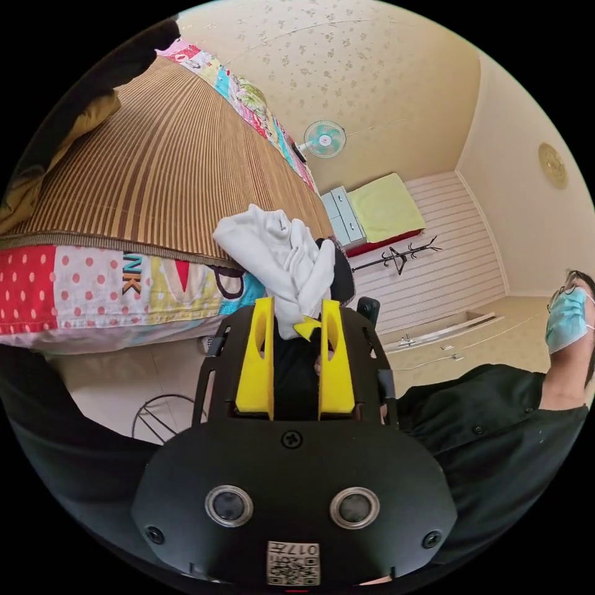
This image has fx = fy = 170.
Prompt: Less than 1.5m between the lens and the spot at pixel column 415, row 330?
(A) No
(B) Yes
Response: (A)

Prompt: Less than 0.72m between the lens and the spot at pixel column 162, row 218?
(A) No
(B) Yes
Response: (B)

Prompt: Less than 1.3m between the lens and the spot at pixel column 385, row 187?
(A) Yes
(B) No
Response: (B)

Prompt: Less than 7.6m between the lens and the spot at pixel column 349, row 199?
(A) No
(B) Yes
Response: (B)

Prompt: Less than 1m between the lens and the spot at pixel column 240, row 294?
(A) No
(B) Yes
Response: (B)

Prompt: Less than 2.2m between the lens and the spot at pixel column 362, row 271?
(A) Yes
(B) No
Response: (B)

